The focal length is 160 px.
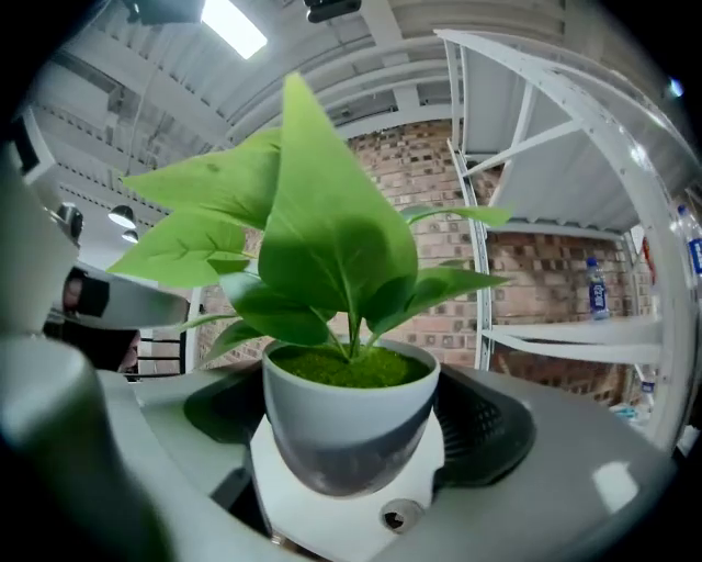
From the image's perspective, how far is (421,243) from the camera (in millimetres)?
680

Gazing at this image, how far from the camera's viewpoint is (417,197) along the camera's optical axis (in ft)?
2.40

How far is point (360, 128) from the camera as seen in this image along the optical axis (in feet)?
3.41

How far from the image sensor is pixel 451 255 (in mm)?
618

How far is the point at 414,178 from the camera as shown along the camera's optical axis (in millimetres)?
763

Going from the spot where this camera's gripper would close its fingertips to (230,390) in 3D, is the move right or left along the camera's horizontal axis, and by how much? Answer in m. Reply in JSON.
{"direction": "left", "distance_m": 0.042}

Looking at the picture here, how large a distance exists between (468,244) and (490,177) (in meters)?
0.42

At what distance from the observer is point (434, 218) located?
0.68 metres

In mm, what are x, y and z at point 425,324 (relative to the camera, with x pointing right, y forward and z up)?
(283, 606, -168)

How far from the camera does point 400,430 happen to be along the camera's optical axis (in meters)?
0.05

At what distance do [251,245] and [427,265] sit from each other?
1258 millimetres

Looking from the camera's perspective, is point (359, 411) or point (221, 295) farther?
point (221, 295)

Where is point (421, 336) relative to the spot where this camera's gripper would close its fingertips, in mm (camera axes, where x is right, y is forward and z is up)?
(277, 494, -162)

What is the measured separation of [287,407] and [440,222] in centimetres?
80.1

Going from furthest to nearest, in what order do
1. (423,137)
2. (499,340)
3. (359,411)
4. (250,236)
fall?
1. (250,236)
2. (423,137)
3. (499,340)
4. (359,411)

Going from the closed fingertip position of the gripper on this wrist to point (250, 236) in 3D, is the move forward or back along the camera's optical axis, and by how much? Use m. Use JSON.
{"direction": "forward", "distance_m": 1.126}

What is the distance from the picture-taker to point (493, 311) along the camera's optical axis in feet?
1.68

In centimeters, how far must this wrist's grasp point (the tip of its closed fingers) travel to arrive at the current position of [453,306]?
61.6

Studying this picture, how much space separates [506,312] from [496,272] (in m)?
0.16

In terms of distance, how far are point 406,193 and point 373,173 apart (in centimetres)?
26.7

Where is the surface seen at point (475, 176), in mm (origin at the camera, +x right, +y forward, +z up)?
(614, 631, 525)

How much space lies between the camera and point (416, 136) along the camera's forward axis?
2.681 ft

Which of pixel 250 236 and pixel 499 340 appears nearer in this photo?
pixel 499 340

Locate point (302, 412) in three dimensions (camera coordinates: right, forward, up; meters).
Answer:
(-0.019, 0.052, -0.050)

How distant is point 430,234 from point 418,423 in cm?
73.8

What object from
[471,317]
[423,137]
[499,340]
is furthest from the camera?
[423,137]

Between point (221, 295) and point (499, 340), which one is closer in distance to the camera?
point (499, 340)
